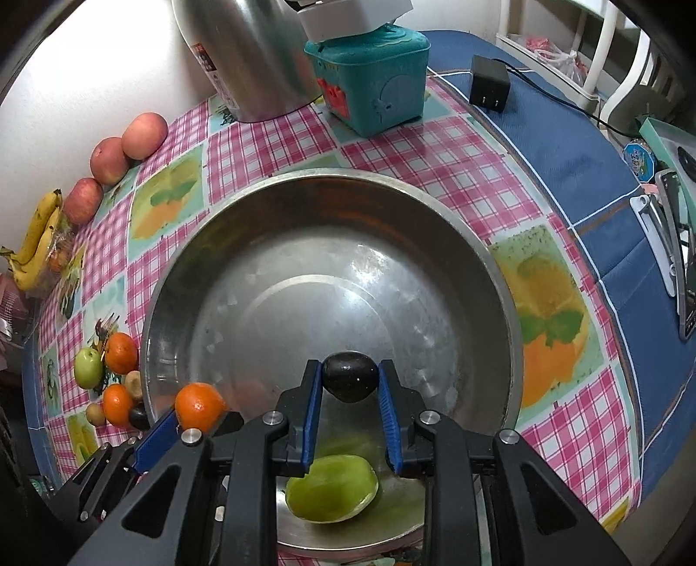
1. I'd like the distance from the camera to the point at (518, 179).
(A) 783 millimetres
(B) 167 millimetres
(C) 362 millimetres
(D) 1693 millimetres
(B)
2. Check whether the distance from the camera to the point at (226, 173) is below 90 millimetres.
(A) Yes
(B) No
(B)
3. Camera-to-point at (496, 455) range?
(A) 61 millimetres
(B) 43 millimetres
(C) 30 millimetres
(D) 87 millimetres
(A)
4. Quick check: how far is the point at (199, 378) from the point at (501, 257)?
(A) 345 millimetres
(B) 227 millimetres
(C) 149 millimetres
(B)
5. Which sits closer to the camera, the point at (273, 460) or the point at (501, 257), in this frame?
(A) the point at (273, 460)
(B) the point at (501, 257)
(A)
